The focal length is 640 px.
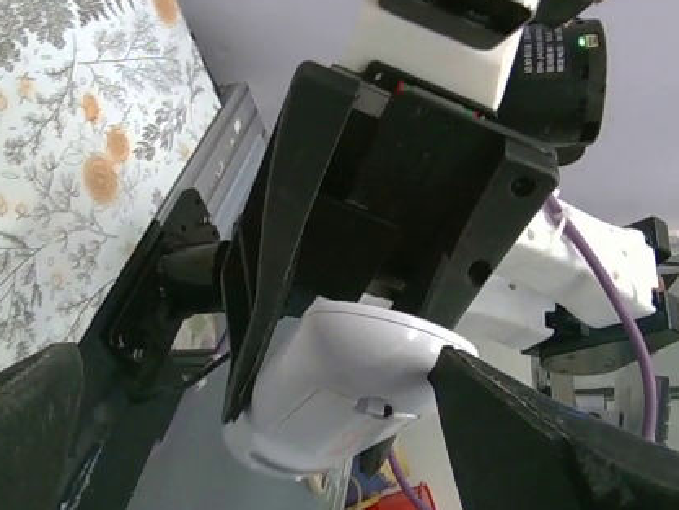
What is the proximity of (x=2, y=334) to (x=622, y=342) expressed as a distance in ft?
1.419

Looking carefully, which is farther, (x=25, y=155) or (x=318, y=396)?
(x=25, y=155)

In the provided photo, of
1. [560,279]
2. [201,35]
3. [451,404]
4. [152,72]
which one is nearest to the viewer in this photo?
[451,404]

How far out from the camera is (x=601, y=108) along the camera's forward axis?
0.290 metres

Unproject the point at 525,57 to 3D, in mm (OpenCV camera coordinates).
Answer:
(79, -85, 290)

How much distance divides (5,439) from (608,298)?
431 mm

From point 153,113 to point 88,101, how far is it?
8.9 cm

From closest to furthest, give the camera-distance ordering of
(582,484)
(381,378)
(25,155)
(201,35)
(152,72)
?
1. (582,484)
2. (381,378)
3. (25,155)
4. (152,72)
5. (201,35)

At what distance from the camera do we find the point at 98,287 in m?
0.468

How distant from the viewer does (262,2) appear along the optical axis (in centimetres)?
67.3

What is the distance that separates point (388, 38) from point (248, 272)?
0.097 metres

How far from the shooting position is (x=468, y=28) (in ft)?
0.694

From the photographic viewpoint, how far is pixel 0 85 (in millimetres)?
396

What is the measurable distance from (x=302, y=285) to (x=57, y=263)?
0.787ft

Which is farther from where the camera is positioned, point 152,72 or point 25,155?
point 152,72

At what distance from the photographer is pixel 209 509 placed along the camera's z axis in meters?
0.585

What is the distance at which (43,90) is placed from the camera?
43.3cm

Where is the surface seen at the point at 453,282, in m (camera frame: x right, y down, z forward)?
(0.039, 0.010, 0.228)

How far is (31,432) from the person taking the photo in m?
0.110

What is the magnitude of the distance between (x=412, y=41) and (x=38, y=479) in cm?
17.6

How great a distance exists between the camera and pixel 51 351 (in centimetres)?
12.7

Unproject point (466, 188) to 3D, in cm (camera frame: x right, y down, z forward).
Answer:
(4.5, -2.4, 23.8)

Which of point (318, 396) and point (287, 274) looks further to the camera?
point (287, 274)
